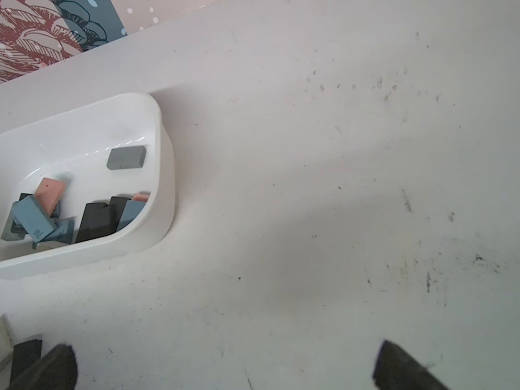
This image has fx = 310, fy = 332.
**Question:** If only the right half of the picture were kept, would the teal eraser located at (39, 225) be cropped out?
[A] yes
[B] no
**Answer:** [A]

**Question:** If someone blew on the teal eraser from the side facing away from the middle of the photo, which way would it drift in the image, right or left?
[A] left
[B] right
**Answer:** [B]

